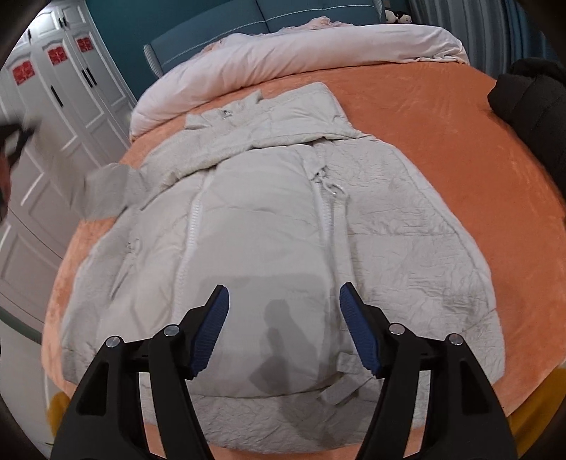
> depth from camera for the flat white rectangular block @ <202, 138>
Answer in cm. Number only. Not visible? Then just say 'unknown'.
unknown
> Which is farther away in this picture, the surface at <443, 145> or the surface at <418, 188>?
surface at <443, 145>
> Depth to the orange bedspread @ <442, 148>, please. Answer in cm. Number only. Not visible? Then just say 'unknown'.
23.3
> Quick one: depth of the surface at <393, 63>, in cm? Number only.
55.5
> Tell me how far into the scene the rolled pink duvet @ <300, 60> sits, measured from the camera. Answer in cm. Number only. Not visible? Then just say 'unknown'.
60.9
